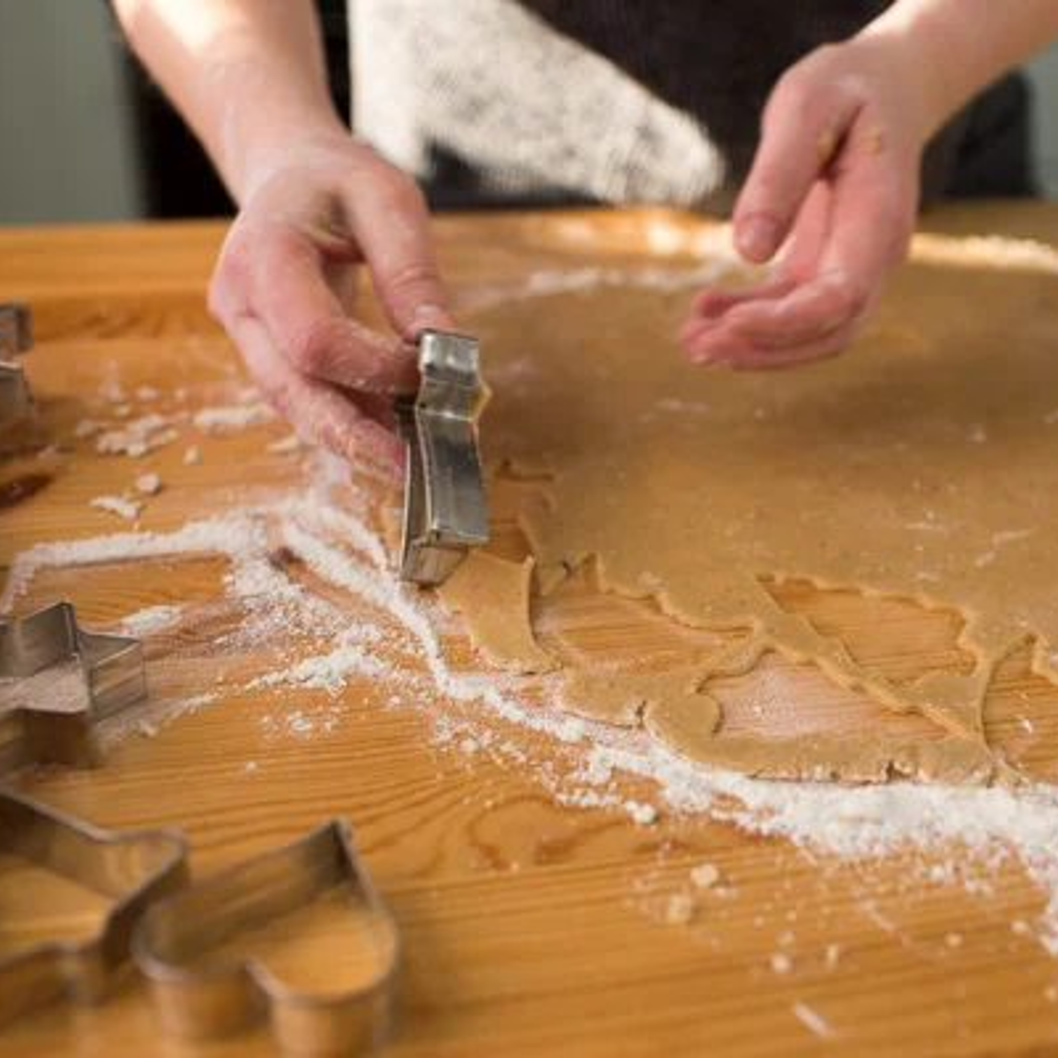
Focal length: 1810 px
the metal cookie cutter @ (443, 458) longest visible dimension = 2.8 inches
